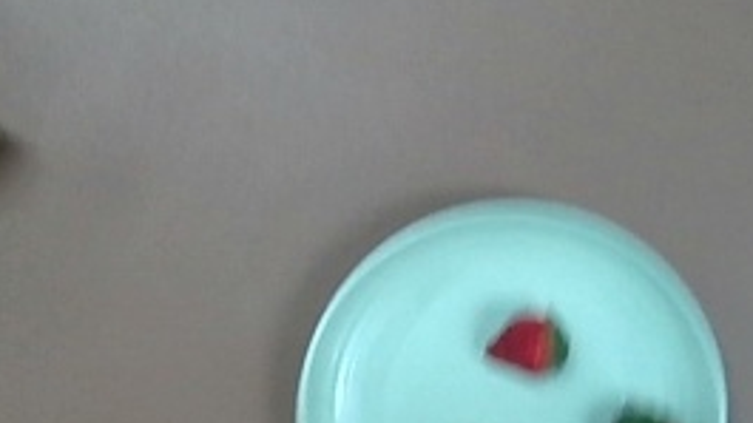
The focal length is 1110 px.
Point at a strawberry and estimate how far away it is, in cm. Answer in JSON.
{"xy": [529, 342], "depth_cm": 51.8}
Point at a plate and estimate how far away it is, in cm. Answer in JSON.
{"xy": [402, 384], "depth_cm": 53.8}
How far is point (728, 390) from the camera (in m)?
0.529
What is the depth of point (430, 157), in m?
0.534
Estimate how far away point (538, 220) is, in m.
0.517
